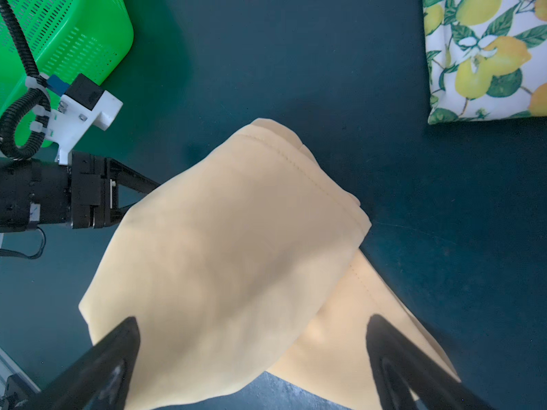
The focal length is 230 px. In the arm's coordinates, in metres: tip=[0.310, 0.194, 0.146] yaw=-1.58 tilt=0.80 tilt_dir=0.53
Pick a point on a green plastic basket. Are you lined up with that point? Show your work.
Green plastic basket: pixel (79, 33)
Where the gripper would land if it went straight down: (299, 296)
Gap right in the image ≈ -0.281 m
Gap up in the image ≈ 0.302 m
Image right, in the arm's axes = (cos(yaw), sin(yaw)) = (cos(-1.58), sin(-1.58)) = (-0.009, -1.000)
Image up, in the arm's axes = (-sin(yaw), cos(yaw)) = (1.000, -0.009)
Move = gap right × image right + gap up × image up = -0.281 × (-0.009, -1.000) + 0.302 × (1.000, -0.009) = (0.305, 0.278) m
New position = tip + move = (0.310, 0.194) + (0.305, 0.278) = (0.615, 0.472) m
Length of the move = √(0.305² + 0.278²) = 0.413 m
Lined up (within 0.02 m)? 0.413 ≥ 0.02, so no
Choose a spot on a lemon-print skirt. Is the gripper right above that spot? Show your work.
Lemon-print skirt: pixel (496, 44)
Where the gripper would land if it went straight down: (299, 296)
Gap right in the image ≈ 0.133 m
Gap up in the image ≈ 0.152 m
Image right, in the arm's axes = (cos(yaw), sin(yaw)) = (cos(-1.58), sin(-1.58)) = (-0.009, -1.000)
Image up, in the arm's axes = (-sin(yaw), cos(yaw)) = (1.000, -0.009)
Move = gap right × image right + gap up × image up = 0.133 × (-0.009, -1.000) + 0.152 × (1.000, -0.009) = (0.151, -0.134) m
New position = tip + move = (0.310, 0.194) + (0.151, -0.134) = (0.461, 0.060) m
Length of the move = √(0.151² + (-0.134)²) = 0.202 m
Lined up (within 0.02 m)? 0.202 ≥ 0.02, so no
